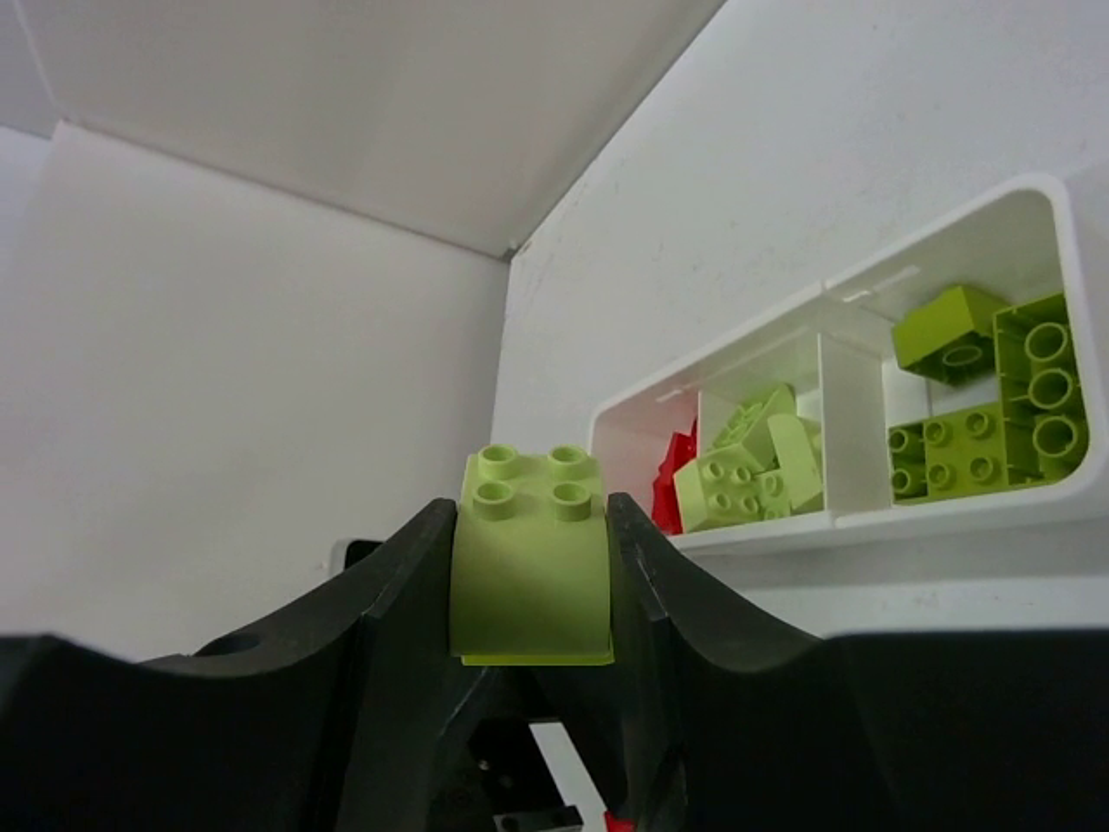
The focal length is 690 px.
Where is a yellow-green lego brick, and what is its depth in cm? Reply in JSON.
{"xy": [718, 493], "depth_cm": 31.4}
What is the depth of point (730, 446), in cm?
33.5
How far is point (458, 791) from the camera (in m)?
0.232
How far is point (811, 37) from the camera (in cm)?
40.5
